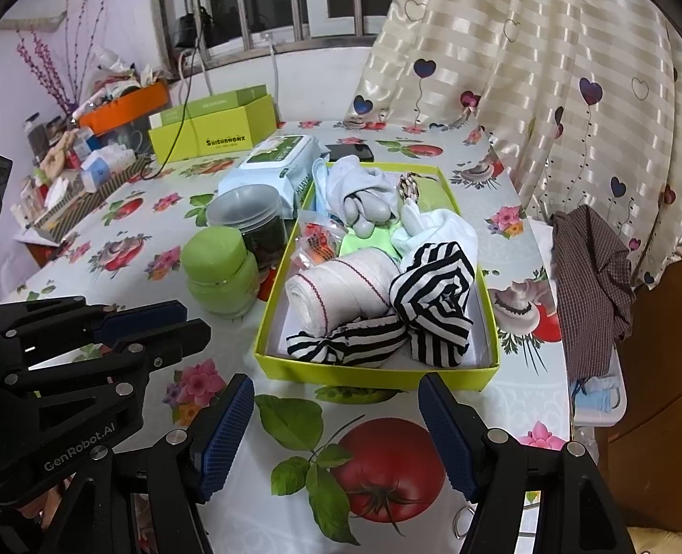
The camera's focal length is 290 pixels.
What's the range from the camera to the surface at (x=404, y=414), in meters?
About 0.17m from the camera.
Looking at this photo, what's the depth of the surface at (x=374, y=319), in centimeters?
It's about 18cm away.
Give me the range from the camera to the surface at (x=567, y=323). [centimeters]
Depth: 39cm.
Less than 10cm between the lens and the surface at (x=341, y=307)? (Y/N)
N
